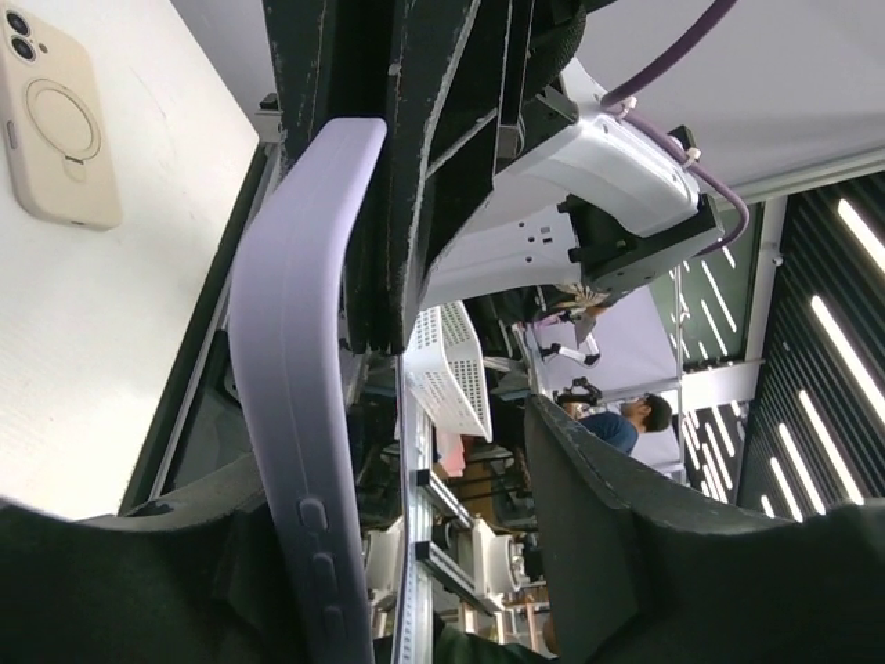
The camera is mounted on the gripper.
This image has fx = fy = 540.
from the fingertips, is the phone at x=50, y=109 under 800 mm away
yes
